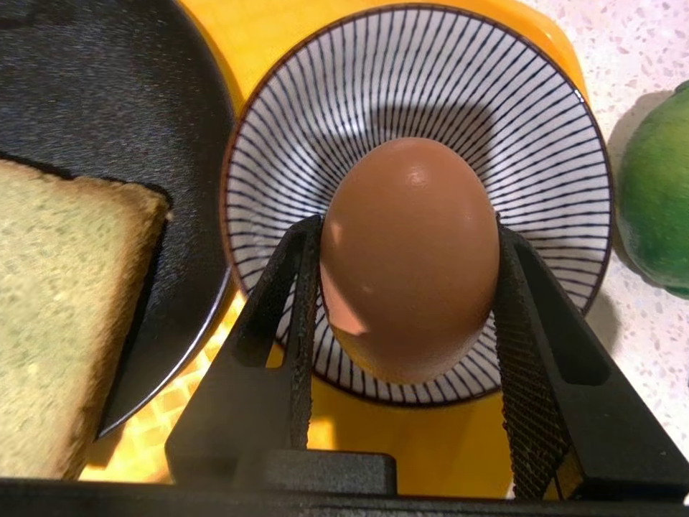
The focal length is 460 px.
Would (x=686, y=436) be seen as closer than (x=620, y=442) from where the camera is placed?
No

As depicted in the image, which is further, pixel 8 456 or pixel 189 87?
pixel 189 87

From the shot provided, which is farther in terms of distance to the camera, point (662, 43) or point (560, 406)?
point (662, 43)

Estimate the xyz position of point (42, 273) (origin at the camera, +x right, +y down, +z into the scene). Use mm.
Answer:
(-97, 5, 149)

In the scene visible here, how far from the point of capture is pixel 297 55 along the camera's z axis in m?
0.123

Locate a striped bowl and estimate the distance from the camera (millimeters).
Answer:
[474, 94], 150 millimeters

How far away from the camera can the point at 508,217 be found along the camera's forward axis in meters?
0.164

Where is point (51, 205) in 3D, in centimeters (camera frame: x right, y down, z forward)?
(-9.5, -1.7, 15.2)

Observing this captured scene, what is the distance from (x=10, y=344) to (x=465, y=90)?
0.166m

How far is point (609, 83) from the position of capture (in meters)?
0.211

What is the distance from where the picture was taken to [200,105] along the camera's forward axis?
0.551 ft

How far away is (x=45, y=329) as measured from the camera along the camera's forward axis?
0.148m

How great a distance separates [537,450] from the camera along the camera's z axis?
77 mm

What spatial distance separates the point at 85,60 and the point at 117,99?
0.018 metres

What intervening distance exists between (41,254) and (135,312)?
0.111 feet

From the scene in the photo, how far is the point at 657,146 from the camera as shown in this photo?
0.563 feet

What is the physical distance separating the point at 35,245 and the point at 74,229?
0.013 metres

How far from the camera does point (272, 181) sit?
0.461 ft
